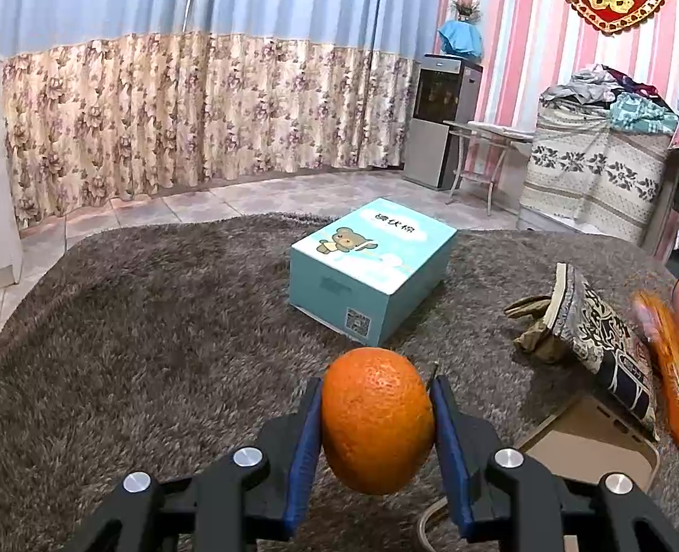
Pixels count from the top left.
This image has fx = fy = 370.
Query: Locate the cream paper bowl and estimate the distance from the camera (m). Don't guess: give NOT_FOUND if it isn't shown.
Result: NOT_FOUND
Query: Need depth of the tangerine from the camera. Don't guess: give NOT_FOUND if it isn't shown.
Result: ~0.091 m.
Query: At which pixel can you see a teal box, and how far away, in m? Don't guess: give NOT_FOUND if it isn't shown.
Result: (371,277), 0.206 m
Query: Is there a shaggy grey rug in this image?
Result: Yes.
